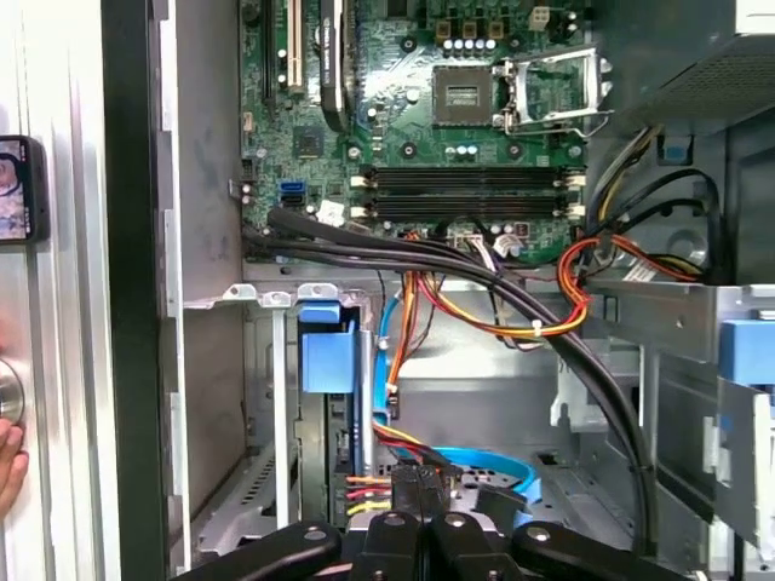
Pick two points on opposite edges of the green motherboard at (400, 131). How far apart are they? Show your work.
Real size ≈ 22.2 cm
Opposite edges: (242, 131), (561, 131)
Size in pixels = 561 - 242 = 319 px
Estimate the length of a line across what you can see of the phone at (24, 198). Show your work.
Real size ≈ 7.8 cm
Opposite edges: (24, 136), (24, 242)
Size in pixels = 242 - 136 = 106 px
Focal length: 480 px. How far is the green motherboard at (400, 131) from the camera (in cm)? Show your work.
Depth = focal length * real size / size in pixels = 480 * 22.2 / 319 = 33.4 cm
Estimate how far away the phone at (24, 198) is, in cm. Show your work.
Depth = focal length * real size / size in pixels = 480 * 7.8 / 106 = 35.3 cm
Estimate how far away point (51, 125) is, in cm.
36.0
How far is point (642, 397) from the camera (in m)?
0.260
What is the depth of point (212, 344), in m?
0.298
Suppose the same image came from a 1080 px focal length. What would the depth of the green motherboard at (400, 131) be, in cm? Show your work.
Depth = focal length * real size / size in pixels = 1080 * 22.2 / 319 = 75.2 cm
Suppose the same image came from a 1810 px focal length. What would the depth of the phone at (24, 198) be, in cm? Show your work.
Depth = focal length * real size / size in pixels = 1810 * 7.8 / 106 = 133.2 cm
